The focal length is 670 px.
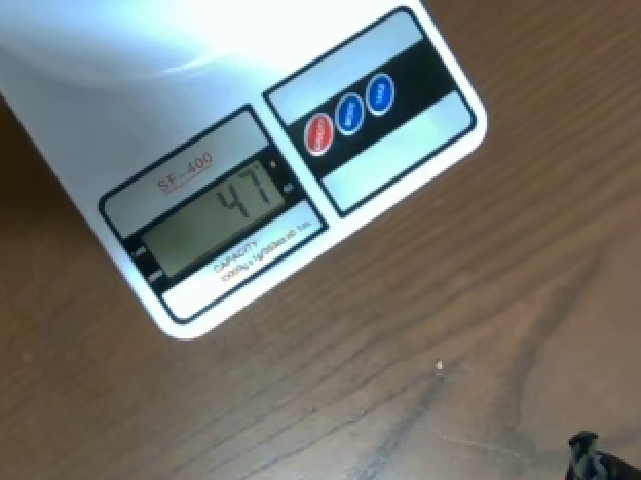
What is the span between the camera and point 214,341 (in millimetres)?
257

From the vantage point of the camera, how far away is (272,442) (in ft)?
0.84

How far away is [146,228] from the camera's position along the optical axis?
0.24m

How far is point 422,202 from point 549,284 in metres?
0.06

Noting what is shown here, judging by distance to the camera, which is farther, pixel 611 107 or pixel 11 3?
pixel 611 107

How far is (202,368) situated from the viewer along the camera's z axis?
0.26 meters

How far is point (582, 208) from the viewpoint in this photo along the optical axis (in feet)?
0.95

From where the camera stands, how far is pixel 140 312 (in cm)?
25.3

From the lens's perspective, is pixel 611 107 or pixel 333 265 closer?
pixel 333 265

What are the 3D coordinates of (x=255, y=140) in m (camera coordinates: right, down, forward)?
(-0.025, -0.037, 0.248)

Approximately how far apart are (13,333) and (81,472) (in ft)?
0.19

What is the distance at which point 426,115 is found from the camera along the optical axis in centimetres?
26.4

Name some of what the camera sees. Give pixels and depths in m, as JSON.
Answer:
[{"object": "scale", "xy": [389, 111], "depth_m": 0.261}, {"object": "display", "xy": [218, 222], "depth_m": 0.244}]

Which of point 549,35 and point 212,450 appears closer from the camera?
point 212,450

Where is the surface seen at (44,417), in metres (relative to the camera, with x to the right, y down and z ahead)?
(-0.105, 0.067, 0.242)

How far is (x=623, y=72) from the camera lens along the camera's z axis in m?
0.30

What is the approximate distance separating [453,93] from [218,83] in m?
0.09
